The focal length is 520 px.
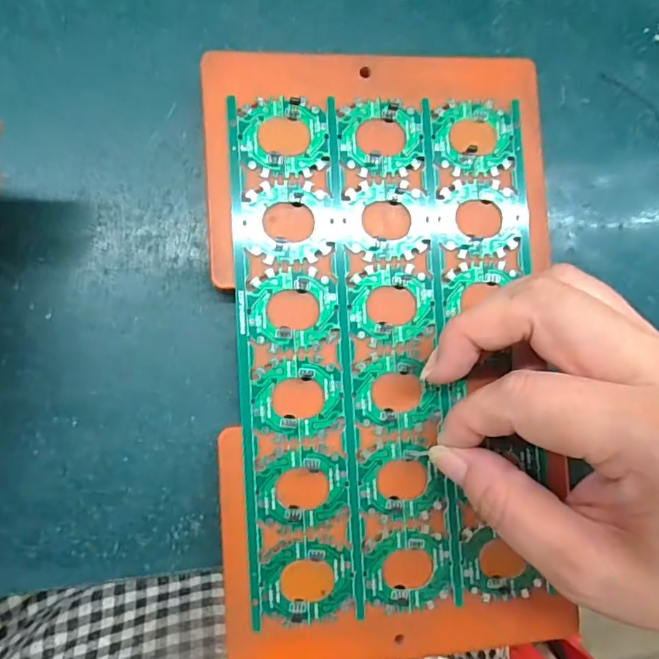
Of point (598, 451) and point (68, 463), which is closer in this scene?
point (598, 451)

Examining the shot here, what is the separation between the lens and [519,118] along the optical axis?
21.9 cm

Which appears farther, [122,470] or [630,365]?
[122,470]

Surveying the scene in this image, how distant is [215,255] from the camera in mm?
199

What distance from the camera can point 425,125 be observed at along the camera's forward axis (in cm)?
21.3

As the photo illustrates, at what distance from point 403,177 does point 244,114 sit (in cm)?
6.8

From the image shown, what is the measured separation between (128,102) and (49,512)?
0.166 metres

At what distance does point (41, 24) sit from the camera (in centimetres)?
21.3

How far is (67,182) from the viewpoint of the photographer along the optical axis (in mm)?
208

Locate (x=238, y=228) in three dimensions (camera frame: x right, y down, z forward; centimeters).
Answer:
(-3.5, -3.9, 20.0)

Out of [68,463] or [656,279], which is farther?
[656,279]

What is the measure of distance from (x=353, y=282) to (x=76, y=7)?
0.161m

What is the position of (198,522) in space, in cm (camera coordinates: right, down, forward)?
(-5.2, 7.6, 20.6)

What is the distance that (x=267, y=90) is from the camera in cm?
20.6

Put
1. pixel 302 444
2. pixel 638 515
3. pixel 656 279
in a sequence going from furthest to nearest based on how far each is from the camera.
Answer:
1. pixel 656 279
2. pixel 302 444
3. pixel 638 515

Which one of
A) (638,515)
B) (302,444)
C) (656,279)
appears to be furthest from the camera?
(656,279)

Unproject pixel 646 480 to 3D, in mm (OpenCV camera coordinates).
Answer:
(83, 40, 135)

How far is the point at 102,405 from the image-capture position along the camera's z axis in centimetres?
20.5

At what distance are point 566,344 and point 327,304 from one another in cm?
8.7

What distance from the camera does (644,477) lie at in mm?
136

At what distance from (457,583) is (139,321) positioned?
16.3 cm

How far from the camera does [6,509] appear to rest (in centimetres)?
19.7

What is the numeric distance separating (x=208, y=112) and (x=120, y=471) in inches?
5.67
